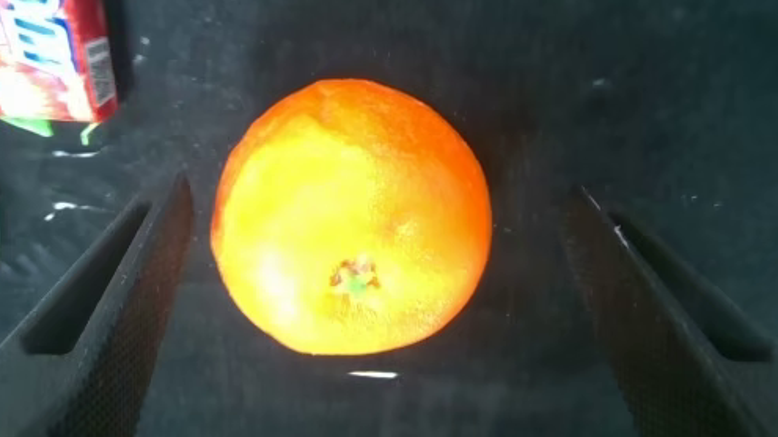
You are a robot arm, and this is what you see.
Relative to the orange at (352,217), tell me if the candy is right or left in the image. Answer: left
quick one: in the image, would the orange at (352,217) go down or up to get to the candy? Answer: up
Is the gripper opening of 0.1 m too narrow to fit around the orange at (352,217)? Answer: nope
